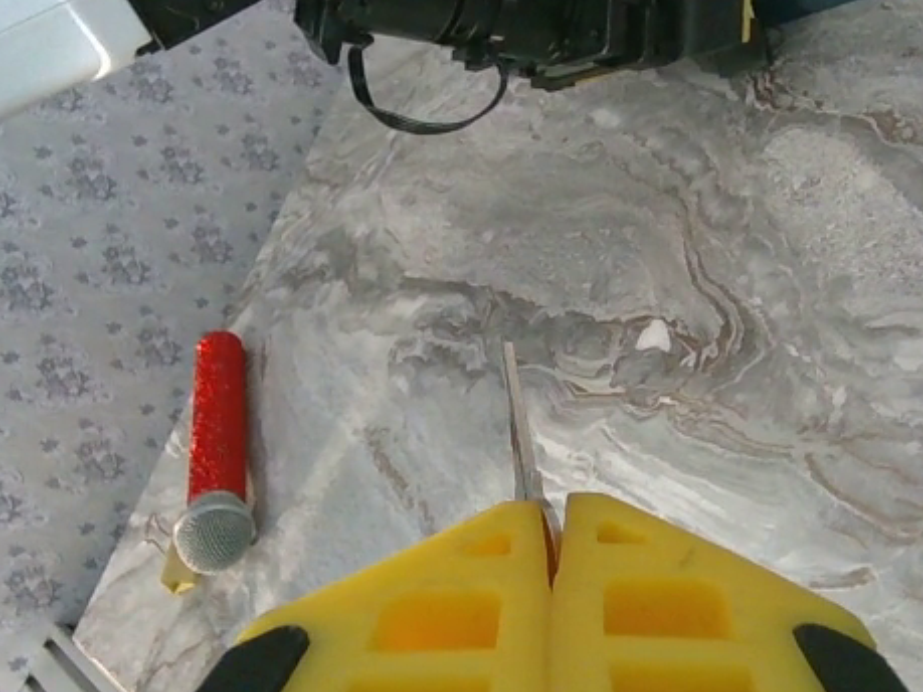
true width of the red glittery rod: 3.9 cm
